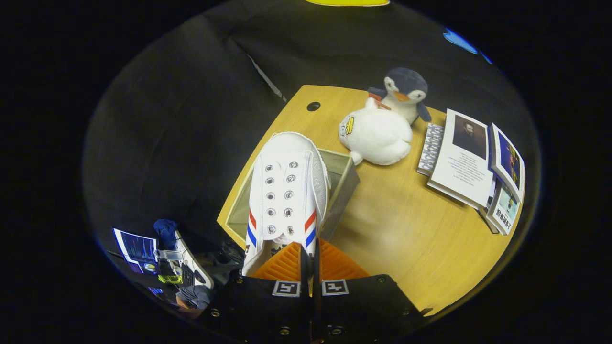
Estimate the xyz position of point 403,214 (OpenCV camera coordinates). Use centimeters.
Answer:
(23.3, 10.4, 33.5)

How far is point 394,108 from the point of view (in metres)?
0.320

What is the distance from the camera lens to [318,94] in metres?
0.601

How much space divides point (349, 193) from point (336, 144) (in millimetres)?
209

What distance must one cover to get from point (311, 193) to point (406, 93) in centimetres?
32.0

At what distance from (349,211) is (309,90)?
2.089 ft

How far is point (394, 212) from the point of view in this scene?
0.346 meters

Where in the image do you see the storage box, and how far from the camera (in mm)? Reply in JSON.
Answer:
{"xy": [342, 184], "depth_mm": 251}

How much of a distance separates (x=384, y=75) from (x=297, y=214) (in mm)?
591

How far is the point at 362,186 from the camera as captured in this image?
401 mm

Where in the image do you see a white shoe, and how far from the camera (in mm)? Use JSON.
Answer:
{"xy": [287, 191], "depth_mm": 137}

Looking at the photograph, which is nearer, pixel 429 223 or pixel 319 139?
pixel 429 223

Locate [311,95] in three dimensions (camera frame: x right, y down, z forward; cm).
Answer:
(0.3, -42.5, 61.6)

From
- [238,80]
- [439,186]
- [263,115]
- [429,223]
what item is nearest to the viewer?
[439,186]

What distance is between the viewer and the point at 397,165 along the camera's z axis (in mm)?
381

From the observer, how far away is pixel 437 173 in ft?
0.837

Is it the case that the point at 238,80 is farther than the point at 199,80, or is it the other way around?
the point at 238,80

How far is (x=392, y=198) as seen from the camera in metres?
0.359

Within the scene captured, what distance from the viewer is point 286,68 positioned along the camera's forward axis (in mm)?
617

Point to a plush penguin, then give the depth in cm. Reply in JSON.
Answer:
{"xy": [382, 124], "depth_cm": 30.7}

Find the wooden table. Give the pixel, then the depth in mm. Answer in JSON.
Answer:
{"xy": [406, 229], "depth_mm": 317}
